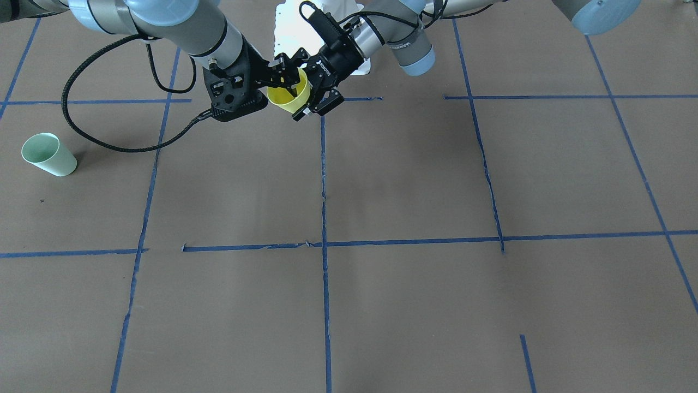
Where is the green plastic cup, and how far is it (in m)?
(45, 149), 0.850 m
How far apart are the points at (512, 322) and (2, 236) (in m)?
1.098
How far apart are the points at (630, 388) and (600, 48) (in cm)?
92.5
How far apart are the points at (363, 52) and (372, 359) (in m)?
0.595
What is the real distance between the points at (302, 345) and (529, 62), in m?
0.972
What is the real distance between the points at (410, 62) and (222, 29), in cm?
41.0
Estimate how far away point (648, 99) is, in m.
1.056
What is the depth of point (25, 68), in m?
0.989
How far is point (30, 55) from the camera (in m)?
1.009
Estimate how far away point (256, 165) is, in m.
0.910
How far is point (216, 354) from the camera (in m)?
0.735
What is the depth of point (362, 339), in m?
0.756
